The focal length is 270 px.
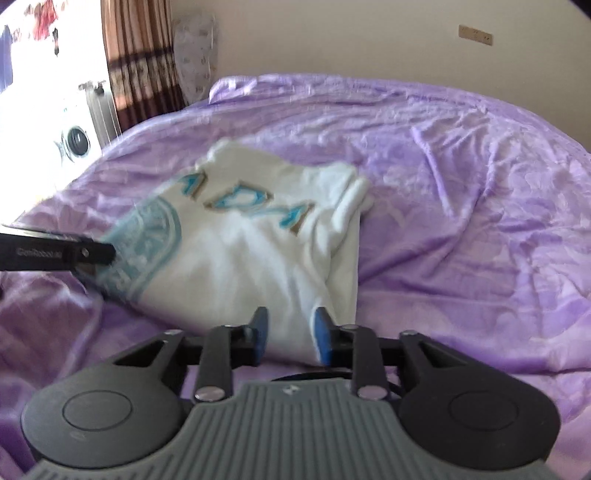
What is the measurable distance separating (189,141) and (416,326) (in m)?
0.517

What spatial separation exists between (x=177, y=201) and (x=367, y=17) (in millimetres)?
1861

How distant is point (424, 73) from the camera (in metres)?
1.402

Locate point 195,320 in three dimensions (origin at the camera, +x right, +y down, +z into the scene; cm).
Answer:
(-6.6, 5.0, 17.9)

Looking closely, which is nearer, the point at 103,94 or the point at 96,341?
the point at 96,341

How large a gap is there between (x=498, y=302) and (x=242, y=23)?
2164mm

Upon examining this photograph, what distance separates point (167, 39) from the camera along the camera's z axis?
1.387 meters

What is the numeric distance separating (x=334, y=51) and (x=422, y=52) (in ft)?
1.943

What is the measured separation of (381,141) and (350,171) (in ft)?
0.608

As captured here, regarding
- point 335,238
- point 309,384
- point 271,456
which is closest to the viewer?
point 271,456

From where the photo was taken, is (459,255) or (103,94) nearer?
(459,255)

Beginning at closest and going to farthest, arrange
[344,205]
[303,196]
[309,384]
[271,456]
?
[271,456], [309,384], [344,205], [303,196]

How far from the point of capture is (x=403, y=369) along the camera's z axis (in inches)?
2.99

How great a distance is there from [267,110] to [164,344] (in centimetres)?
62.9

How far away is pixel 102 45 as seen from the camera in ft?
3.229

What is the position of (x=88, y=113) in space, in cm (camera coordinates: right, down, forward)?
(-149.1, -99.2, 144.3)

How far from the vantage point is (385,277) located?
23.3 centimetres

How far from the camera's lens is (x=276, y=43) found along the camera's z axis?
1550 millimetres

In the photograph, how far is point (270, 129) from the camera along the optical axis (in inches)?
20.56

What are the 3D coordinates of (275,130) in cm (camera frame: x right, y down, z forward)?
(-3.1, -23.5, 51.6)

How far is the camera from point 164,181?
40.9cm

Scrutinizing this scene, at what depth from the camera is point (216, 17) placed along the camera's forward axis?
4.772 feet

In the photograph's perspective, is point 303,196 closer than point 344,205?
No
